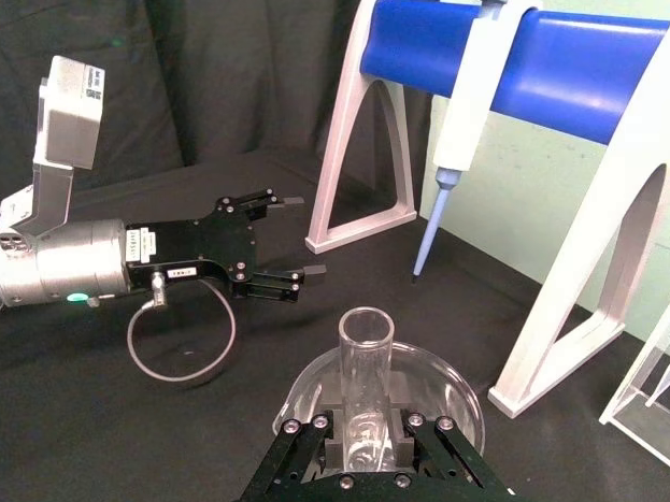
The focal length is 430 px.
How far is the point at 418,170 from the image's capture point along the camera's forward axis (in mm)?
917

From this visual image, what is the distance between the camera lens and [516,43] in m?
0.298

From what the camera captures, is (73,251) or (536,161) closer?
(73,251)

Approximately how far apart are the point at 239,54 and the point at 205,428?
59.9 centimetres

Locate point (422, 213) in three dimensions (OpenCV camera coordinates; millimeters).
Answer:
(203, -88, 992)

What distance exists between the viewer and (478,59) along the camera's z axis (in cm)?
28.8

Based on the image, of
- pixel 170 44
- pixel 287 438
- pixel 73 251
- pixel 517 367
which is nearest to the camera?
pixel 287 438

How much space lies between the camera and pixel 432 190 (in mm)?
939

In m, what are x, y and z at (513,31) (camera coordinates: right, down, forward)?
(0.120, -0.148, 0.285)

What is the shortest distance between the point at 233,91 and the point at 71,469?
0.609 metres

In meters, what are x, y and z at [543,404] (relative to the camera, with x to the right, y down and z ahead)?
(0.171, 0.127, 0.346)

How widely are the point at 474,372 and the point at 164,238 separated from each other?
289 millimetres

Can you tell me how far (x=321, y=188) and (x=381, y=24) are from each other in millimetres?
184

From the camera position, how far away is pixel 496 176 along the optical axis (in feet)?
2.694

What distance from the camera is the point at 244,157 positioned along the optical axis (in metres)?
0.776

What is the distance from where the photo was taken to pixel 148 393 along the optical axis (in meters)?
0.350

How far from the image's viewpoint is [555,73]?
0.281 metres

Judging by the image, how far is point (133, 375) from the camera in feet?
1.199

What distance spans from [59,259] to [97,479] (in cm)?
15.7

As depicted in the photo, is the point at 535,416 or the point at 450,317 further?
the point at 450,317

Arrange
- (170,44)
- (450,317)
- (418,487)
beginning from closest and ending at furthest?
(418,487) → (450,317) → (170,44)

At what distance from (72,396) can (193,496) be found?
0.475ft

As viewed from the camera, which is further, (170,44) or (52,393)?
(170,44)
